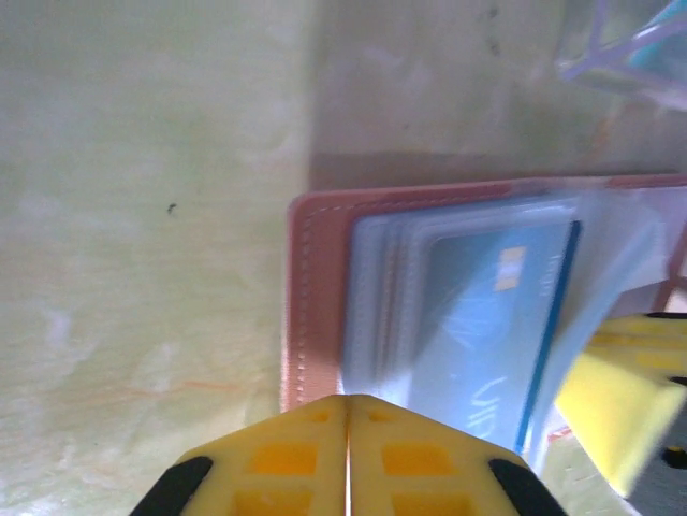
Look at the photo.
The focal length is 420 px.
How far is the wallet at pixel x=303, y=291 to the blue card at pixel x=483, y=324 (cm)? 4.7 centimeters
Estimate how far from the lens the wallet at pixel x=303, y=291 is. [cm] 9.2 centimeters
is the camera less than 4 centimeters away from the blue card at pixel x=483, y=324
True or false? false
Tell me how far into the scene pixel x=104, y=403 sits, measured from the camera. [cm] 8.3 centimeters
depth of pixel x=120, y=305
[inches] 3.1 inches
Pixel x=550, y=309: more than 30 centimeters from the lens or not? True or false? false
